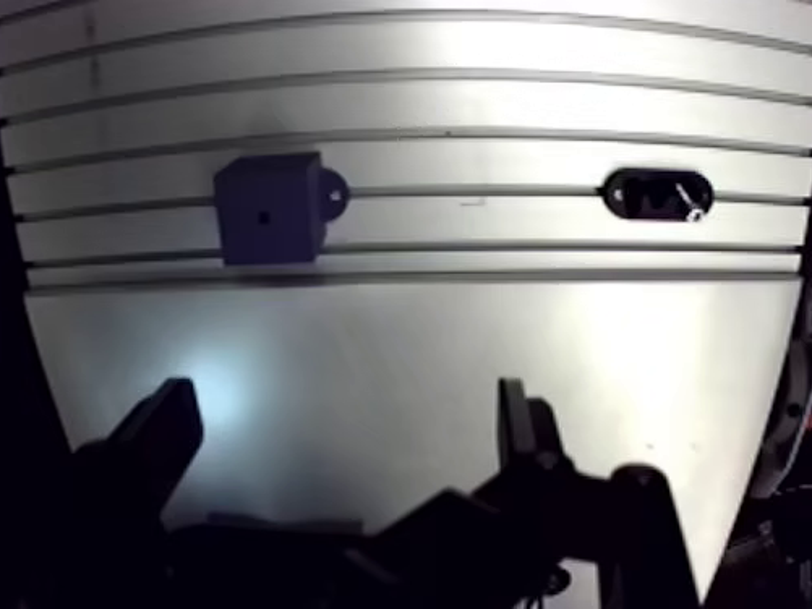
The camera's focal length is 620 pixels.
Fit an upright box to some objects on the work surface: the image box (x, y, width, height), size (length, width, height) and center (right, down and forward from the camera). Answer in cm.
black oval plastic part: [598, 168, 115, 54]; [10.3, 4.0, 2.9]; [21.6, -9.5, 49.8] cm

